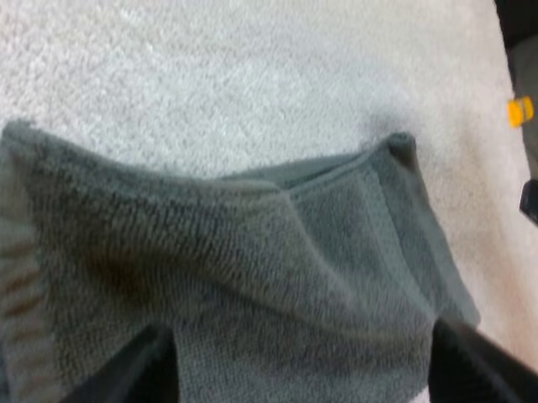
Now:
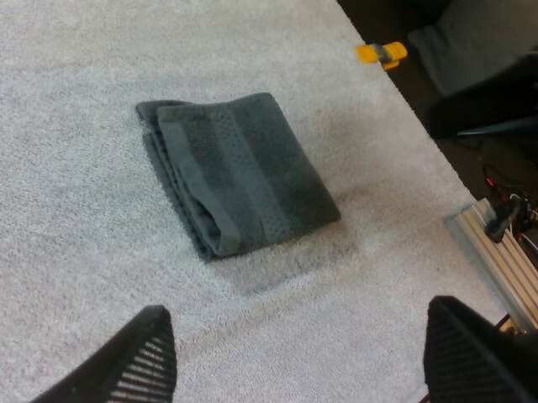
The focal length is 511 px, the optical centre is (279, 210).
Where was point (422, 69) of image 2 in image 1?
hidden
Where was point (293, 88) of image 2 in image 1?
[455, 153]
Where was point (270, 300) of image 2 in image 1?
out of view
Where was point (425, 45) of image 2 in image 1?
hidden
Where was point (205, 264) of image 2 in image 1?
out of view
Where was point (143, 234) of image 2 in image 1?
out of view
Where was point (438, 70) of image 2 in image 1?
hidden
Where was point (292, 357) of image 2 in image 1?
out of view
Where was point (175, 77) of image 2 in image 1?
[347, 108]
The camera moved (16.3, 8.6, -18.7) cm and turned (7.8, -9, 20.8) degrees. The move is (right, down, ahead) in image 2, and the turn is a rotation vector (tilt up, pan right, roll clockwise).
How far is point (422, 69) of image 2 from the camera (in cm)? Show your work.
In image 1: hidden, so can't triangulate
Estimated depth: about 120.0 cm
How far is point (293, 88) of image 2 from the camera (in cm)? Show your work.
In image 1: (455, 153)
Lens distortion: small
Corrected for the turn = (455, 153) rotated by (-7.8, 9, -20.8) degrees = (524, 143)
Disparity in x = 524 - 293 = 231 px
Pixels from centre = 524 - 279 = 245 px
Depth = (focal length * move right - pixels from centre * move ahead) / disparity = (511 * 16.3 - 245 * (-18.7)) / 231 = (8329.3 - (-4581.5)) / 231 = 12910.8 / 231 = 55.9 cm
